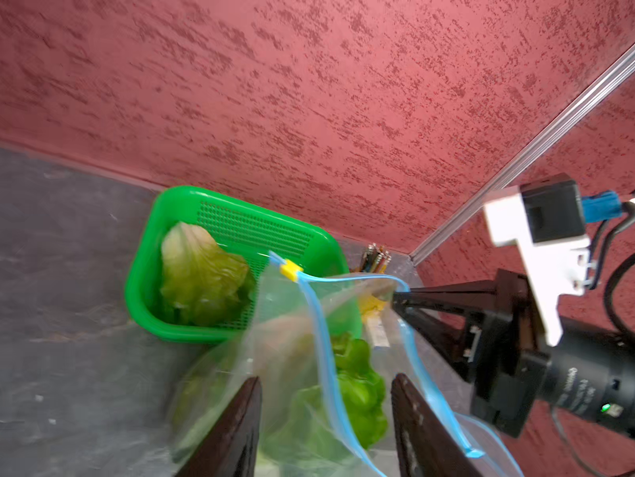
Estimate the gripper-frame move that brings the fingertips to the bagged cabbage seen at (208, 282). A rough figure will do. Shift 17 cm to the left, 14 cm down and 25 cm forward.
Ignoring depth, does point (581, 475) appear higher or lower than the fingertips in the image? In the image, point (581, 475) appears lower than the fingertips.
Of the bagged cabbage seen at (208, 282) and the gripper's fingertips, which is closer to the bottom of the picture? The gripper's fingertips are closer to the bottom edge than the bagged cabbage seen at (208, 282).
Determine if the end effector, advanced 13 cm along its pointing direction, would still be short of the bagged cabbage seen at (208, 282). Yes.
